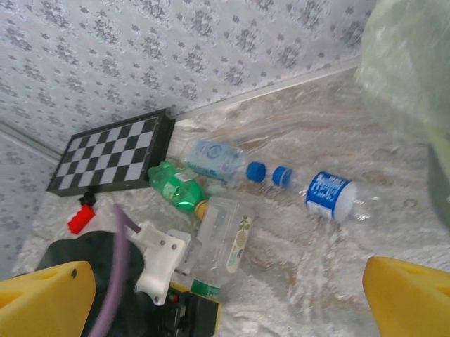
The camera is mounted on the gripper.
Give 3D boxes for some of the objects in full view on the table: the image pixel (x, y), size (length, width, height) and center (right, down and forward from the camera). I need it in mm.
clear plastic bottle: [340, 199]; [143, 71, 59]; [131, 33, 372] mm
clear plastic bottle: [228, 163]; [217, 63, 58]; [-23, -11, 496] mm

